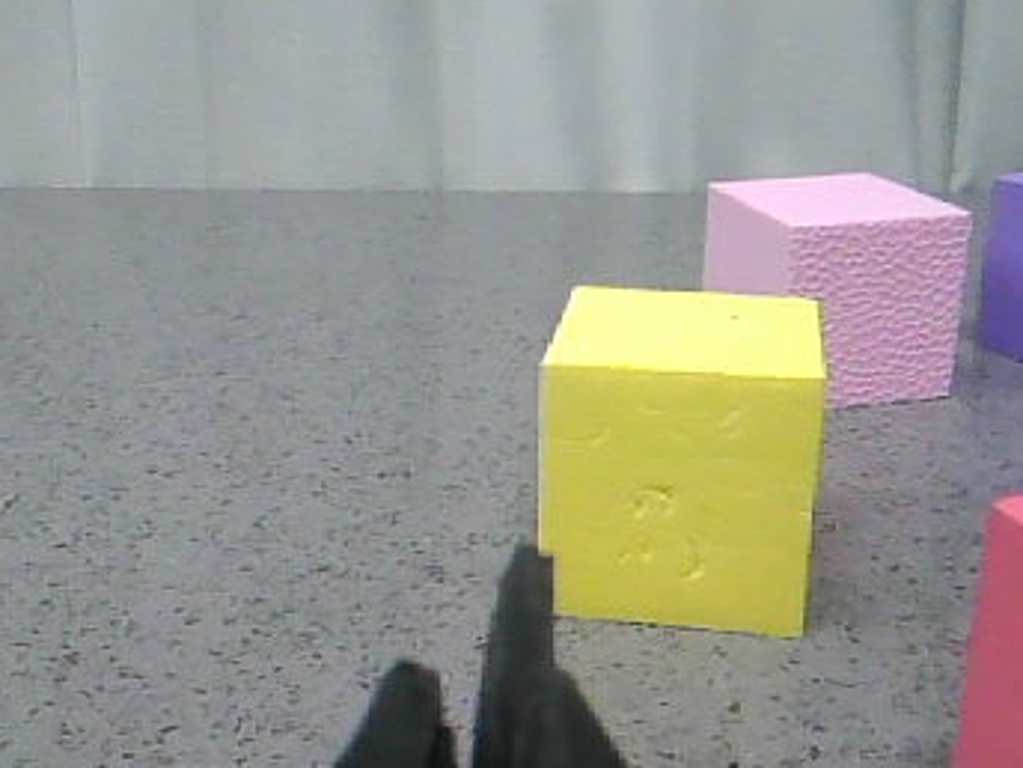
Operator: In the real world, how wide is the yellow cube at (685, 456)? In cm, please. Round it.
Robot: Looks like 6 centimetres.
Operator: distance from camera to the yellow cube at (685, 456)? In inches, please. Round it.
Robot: Roughly 12 inches.
